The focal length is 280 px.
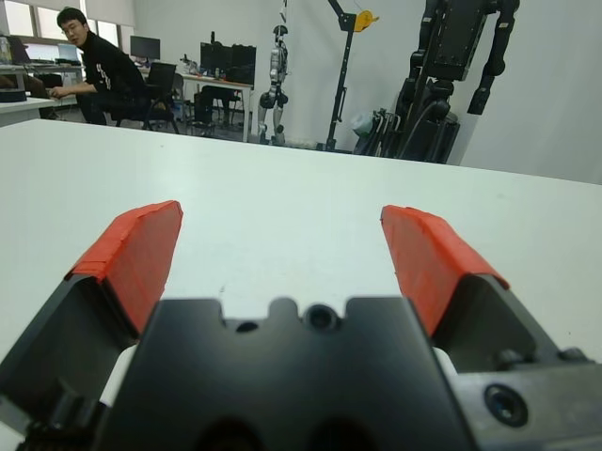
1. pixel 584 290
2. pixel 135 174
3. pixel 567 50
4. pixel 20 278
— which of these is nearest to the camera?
pixel 20 278

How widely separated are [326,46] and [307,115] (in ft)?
2.14

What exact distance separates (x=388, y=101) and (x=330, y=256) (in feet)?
10.49

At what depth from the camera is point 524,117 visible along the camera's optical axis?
2453 mm

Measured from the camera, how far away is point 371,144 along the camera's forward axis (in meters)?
2.33

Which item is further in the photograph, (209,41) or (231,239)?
(209,41)

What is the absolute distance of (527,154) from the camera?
8.420ft

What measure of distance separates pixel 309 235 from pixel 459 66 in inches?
81.17

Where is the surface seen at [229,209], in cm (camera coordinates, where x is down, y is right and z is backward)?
(-3.2, -6.5, -34.1)

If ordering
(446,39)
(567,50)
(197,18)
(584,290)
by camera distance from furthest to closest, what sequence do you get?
(197,18) > (567,50) > (446,39) > (584,290)

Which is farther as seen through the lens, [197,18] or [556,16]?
[197,18]

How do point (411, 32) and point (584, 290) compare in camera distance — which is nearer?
point (584, 290)

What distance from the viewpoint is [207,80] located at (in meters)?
3.21

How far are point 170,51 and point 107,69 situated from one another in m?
1.63

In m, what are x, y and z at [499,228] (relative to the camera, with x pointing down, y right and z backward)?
(-0.009, 0.289, -0.378)

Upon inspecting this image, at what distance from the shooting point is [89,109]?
2252mm

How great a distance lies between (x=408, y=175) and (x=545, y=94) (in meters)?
2.85

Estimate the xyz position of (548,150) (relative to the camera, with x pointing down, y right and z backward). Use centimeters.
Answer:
(-77.0, 240.2, -251.4)

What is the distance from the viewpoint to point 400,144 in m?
2.17

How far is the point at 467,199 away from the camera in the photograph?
0.48 meters

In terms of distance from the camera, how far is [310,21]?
107.48 inches

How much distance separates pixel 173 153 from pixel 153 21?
4.01 metres

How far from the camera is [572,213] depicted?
1.571ft
